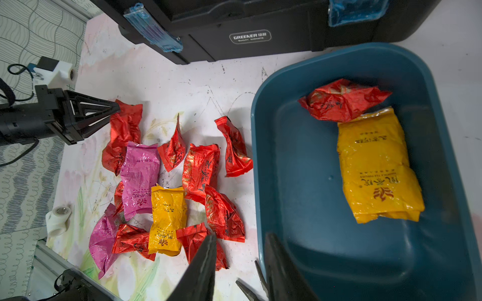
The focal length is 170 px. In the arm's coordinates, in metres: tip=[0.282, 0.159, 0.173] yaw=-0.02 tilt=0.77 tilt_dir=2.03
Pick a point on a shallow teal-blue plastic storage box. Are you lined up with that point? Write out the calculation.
Shallow teal-blue plastic storage box: pixel (292, 161)
Going straight down, the gripper lands at: (285, 208)
Error right in the image ≈ 0.014 m
Error up in the image ≈ 0.060 m
Image right, in the arm's axes = (cos(yaw), sin(yaw)) = (cos(-0.02), sin(-0.02)) = (1.000, -0.020)
Image up, in the arm's axes = (-sin(yaw), cos(yaw)) = (0.020, 1.000)
Move = error right × image right + error up × image up = 0.014 × (1.000, -0.020) + 0.060 × (0.020, 1.000) = (0.015, 0.060) m
New position = tip + move = (0.282, 0.159) + (0.015, 0.060) = (0.297, 0.219) m
Distance to move = √(0.015² + 0.060²) = 0.062 m
Lined up (within 0.02 m)? 0.062 ≥ 0.02, so no
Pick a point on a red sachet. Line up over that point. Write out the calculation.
Red sachet: pixel (341, 100)
Going straight down, the gripper lands at: (285, 208)
Error right in the image ≈ 0.075 m
Error up in the image ≈ 0.117 m
Image right, in the arm's axes = (cos(yaw), sin(yaw)) = (cos(-0.02), sin(-0.02)) = (1.000, -0.020)
Image up, in the arm's axes = (-sin(yaw), cos(yaw)) = (0.020, 1.000)
Move = error right × image right + error up × image up = 0.075 × (1.000, -0.020) + 0.117 × (0.020, 1.000) = (0.077, 0.116) m
New position = tip + move = (0.282, 0.159) + (0.077, 0.116) = (0.359, 0.275) m
Distance to move = √(0.077² + 0.116²) = 0.139 m
Lined up before the move (within 0.02 m)? 0.139 ≥ 0.02, so no
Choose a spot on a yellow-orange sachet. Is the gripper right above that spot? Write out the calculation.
Yellow-orange sachet: pixel (375, 167)
Going straight down, the gripper lands at: (285, 208)
Error right in the image ≈ 0.100 m
Error up in the image ≈ 0.048 m
Image right, in the arm's axes = (cos(yaw), sin(yaw)) = (cos(-0.02), sin(-0.02)) = (1.000, -0.020)
Image up, in the arm's axes = (-sin(yaw), cos(yaw)) = (0.020, 1.000)
Move = error right × image right + error up × image up = 0.100 × (1.000, -0.020) + 0.048 × (0.020, 1.000) = (0.101, 0.046) m
New position = tip + move = (0.282, 0.159) + (0.101, 0.046) = (0.383, 0.205) m
Distance to move = √(0.101² + 0.046²) = 0.111 m
Lined up (within 0.02 m)? 0.111 ≥ 0.02, so no
